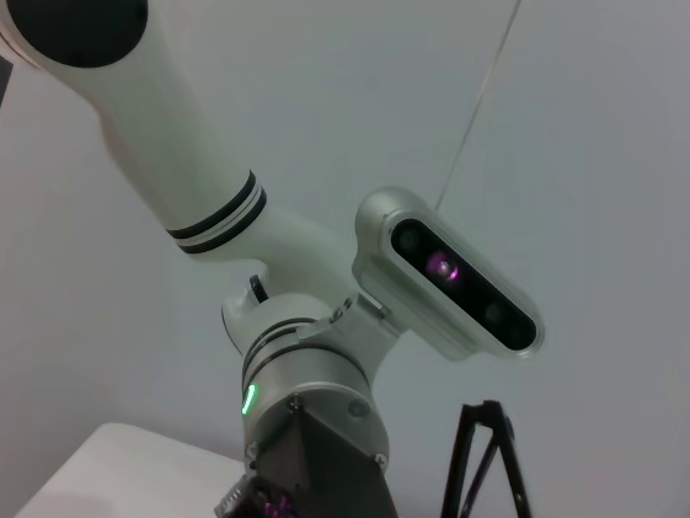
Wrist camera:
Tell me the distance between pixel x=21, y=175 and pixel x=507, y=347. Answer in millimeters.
The distance is about 483 millimeters.
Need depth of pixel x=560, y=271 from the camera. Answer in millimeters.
Its depth is about 695 millimeters.
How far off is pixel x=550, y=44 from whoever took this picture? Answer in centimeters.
Approximately 65.2 centimeters.
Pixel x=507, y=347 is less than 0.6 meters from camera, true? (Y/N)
Y
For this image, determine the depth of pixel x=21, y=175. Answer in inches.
Maybe 24.7 inches.
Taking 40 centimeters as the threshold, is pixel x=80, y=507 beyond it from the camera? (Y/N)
Y
